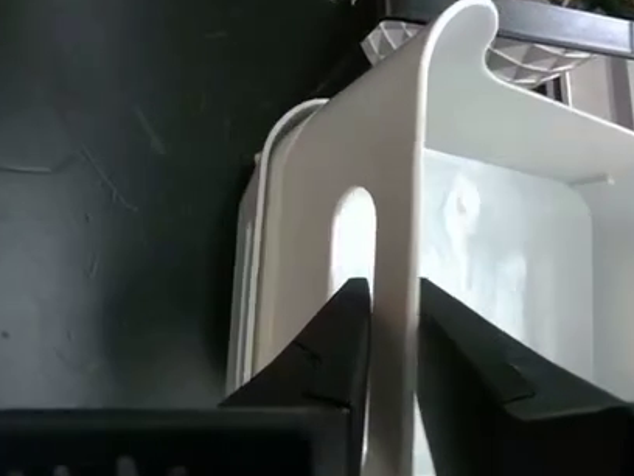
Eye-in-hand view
Query: Which one is closer to the lens, the spot at pixel (449, 392) or the spot at pixel (199, 171), in this image?
(a) the spot at pixel (449, 392)
(b) the spot at pixel (199, 171)
Result: a
Query: What distance separates the spot at pixel (13, 195) from the camera?
(a) 9 cm
(b) 25 cm
(c) 5 cm
(d) 15 cm
Result: b
Query: How far are the spot at pixel (13, 195) and the spot at pixel (165, 201) from each other?
(a) 2 cm
(b) 4 cm
(c) 13 cm
(d) 7 cm
Result: d
Query: What distance is there between the spot at pixel (625, 227) and the spot at pixel (199, 171)?
(a) 55 cm
(b) 85 cm
(c) 35 cm
(d) 22 cm
Result: d
Query: Would you say the spot at pixel (409, 332) is behind the spot at pixel (625, 227), depth-wise, from the camera's view?
(a) No
(b) Yes
Result: a
